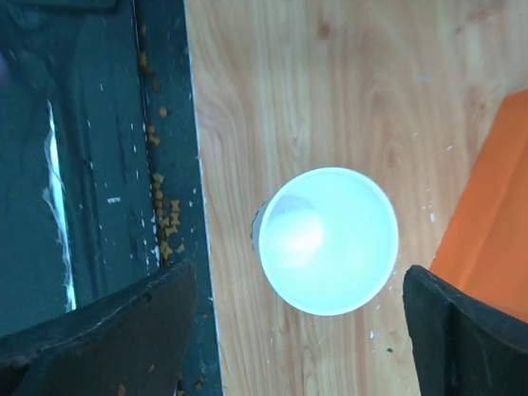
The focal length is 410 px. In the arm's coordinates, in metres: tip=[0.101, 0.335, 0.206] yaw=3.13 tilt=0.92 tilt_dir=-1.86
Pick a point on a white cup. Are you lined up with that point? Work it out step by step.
White cup: at (326, 238)
Spot straight below the gripper: (230, 241)
Gap right in the image ≈ 0.081 m
Gap up in the image ≈ 0.001 m
Image right, in the arm's axes = (cos(yaw), sin(yaw)) = (cos(3.13), sin(3.13)) = (-1.000, 0.012)
Image up, in the arm's axes = (-sin(yaw), cos(yaw)) = (-0.012, -1.000)
Move = gap right * image right + gap up * image up = 0.081 * (-1.000, 0.012) + 0.001 * (-0.012, -1.000) = (-0.081, 0.000) m
New position = tip + move = (0.101, 0.335) + (-0.081, 0.000) = (0.020, 0.335) m
Distance to move = sqrt((-0.081)^2 + 0.000^2) = 0.081 m
Lined up (within 0.02 m)? 0.081 >= 0.02, so no
